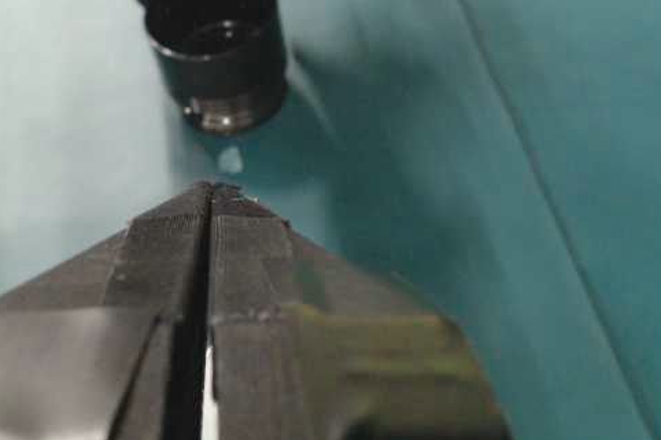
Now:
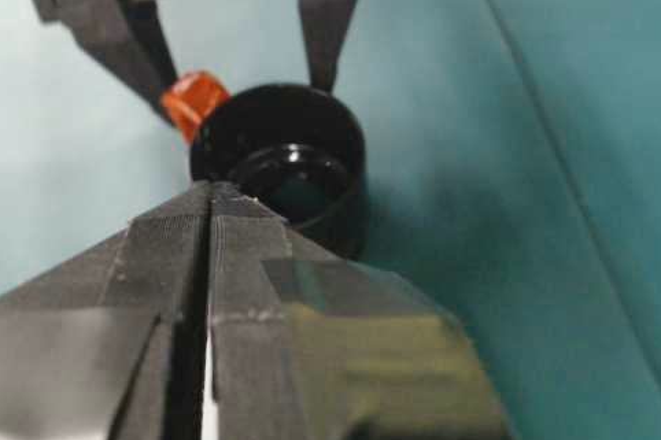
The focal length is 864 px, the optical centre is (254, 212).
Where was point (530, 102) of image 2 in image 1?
[528, 165]
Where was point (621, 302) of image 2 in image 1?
[616, 356]
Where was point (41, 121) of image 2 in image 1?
[66, 180]
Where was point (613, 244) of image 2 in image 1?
[608, 301]
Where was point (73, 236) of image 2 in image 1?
hidden
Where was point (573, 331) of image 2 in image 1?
[570, 384]
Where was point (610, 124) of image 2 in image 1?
[605, 186]
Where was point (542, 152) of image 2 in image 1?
[540, 213]
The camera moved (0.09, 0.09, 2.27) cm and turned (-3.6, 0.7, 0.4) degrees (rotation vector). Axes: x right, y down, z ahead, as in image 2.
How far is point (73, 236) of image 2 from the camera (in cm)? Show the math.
Match in image 1: hidden, so can't triangulate
Depth ≈ 41.4 cm
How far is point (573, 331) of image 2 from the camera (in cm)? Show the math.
Match in image 1: (570, 384)
Lens distortion: small
Without the rotation = (570, 384) rotated by (3.6, -0.7, -0.4) degrees = (556, 325)
Shift in x = 556 - 573 = -17 px
Pixels from centre = 556 - 254 = 302 px
Depth = (focal length × move right - pixels from centre × move ahead) / shift = (864 × 0.09 - 302 × 2.27) / (-17) = (77.76 - 685.54) / (-17) = -607.78 / (-17) = 35.8 cm
